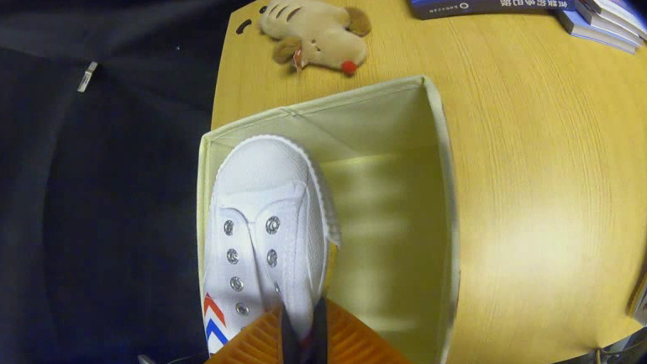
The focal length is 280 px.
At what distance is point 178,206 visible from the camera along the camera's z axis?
85.9cm

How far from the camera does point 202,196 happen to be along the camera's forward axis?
23.0cm

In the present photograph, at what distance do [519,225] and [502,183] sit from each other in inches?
2.29

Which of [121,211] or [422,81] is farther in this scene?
[121,211]

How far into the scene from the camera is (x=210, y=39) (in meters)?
0.776

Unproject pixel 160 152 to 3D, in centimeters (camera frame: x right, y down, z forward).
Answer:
(-55.7, -12.4, 83.1)

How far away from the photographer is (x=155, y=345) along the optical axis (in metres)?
0.658

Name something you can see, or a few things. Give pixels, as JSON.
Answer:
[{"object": "shoe", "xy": [265, 235]}, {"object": "books", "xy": [593, 0]}]

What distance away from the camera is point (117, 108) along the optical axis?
0.704 metres

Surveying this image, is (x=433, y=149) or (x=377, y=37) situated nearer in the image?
(x=433, y=149)

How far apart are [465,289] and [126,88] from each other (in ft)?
3.594

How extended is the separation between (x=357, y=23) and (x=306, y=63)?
4.49 inches

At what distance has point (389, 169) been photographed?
1.091ft

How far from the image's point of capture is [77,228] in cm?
56.2

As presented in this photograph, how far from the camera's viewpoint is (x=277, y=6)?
0.404m

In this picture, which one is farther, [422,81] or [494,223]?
[494,223]

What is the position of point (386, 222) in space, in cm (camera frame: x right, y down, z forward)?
(7.7, 5.5, 32.5)

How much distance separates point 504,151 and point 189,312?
103.7cm
